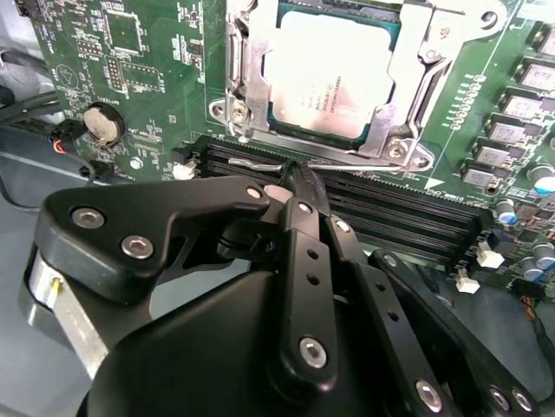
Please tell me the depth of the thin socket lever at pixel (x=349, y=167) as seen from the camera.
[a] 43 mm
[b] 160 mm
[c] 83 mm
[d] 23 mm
b
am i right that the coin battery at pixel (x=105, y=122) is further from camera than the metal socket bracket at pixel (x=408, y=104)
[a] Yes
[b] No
a
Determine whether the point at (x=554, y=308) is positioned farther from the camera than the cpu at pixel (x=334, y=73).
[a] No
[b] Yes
b
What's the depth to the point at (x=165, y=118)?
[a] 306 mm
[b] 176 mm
b
